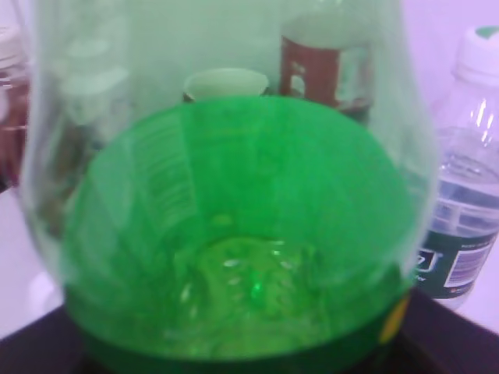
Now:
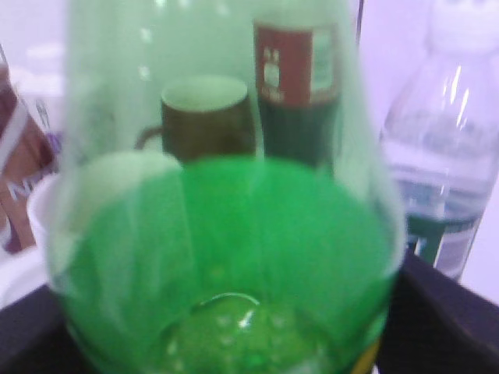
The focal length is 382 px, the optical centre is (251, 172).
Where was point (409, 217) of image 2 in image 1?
[429, 231]
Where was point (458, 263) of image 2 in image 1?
[473, 273]
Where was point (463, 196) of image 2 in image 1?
[481, 215]
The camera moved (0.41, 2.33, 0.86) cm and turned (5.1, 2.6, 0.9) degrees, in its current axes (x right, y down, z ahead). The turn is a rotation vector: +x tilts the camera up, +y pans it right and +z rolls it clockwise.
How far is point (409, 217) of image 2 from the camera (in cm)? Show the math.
Same point in image 1: (429, 231)
Lens distortion: small
Corrected for the turn = (429, 231) rotated by (-5.1, -2.6, -0.9) degrees = (412, 262)
Disparity in y = 262 - 217 = 45 px
Pixels from centre = 262 - 172 = 90 px
Depth = (focal length * move down - pixels from centre * move ahead) / disparity = (382 * 2.33 - 90 * 0.86) / 45 = (890.06 - 77.4) / 45 = 812.66 / 45 = 18.1 cm
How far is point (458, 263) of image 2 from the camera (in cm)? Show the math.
Same point in image 1: (473, 273)
Lens distortion: small
Corrected for the turn = (473, 273) rotated by (-5.1, -2.6, -0.9) degrees = (458, 304)
Disparity in y = 304 - 263 = 41 px
Pixels from centre = 304 - 172 = 132 px
Depth = (focal length * move down - pixels from centre * move ahead) / disparity = (382 * 2.33 - 132 * 0.86) / 41 = (890.06 - 113.52) / 41 = 776.54 / 41 = 18.9 cm
